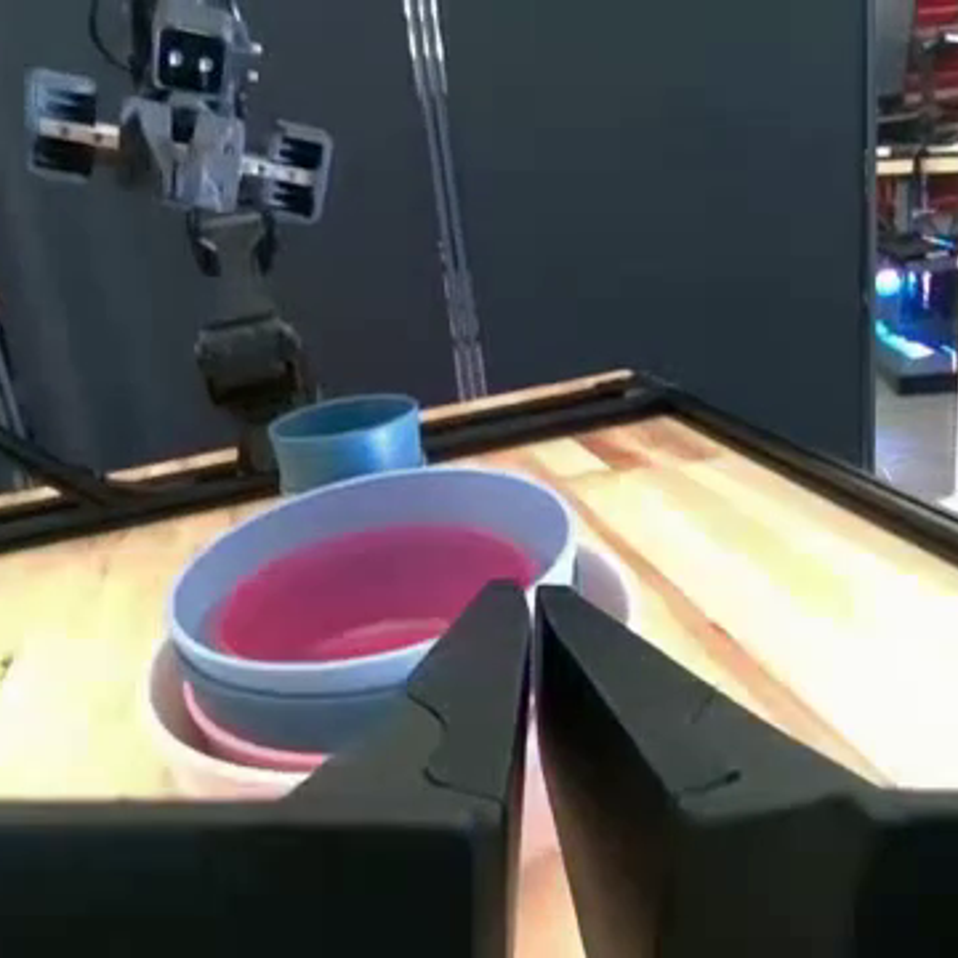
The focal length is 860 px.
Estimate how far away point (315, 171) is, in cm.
57.8
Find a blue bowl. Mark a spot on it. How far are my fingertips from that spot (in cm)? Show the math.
Where the fingertips would meet: pixel (533, 628), depth ≈ 10.9 cm
Blue bowl: pixel (352, 448), depth ≈ 41.9 cm
Ahead = object depth − fingertip depth = 41.9 − 10.9 = 31.0 cm
Right of the fingertips ≈ -5.8 cm
Down from the fingertips ≈ -3.5 cm
Distance = √(ahead² + right² + down²) = √(31.0² + (-5.8)² + (-3.5)²) = 31.7 cm
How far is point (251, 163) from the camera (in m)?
0.565
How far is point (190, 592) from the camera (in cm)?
32.7
